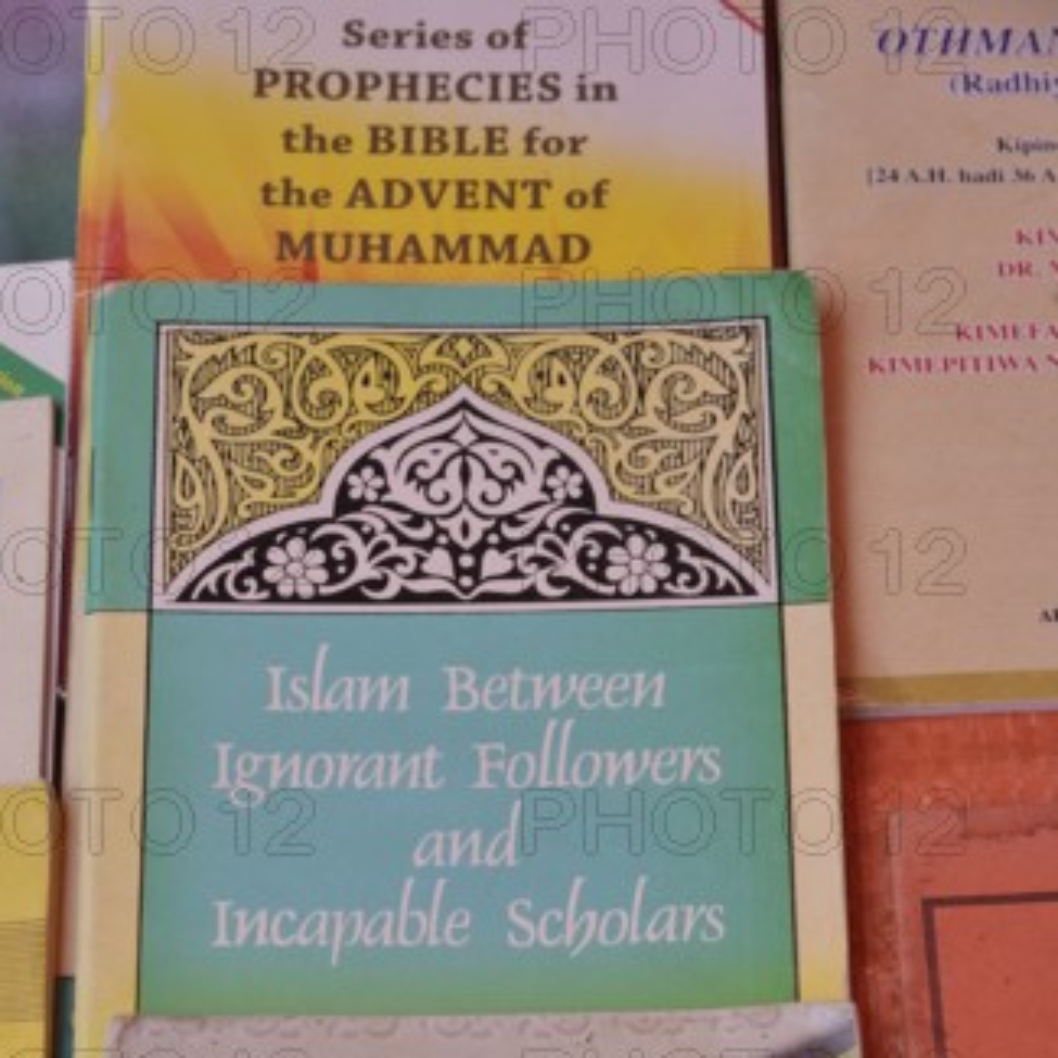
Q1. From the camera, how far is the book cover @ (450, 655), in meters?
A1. 0.650 metres or so.

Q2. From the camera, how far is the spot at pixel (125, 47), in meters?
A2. 0.703 metres or so.

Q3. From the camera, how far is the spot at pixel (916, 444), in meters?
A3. 0.671 metres or so.

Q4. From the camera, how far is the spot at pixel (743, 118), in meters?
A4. 0.696 metres or so.

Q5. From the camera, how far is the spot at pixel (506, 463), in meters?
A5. 0.661 metres or so.

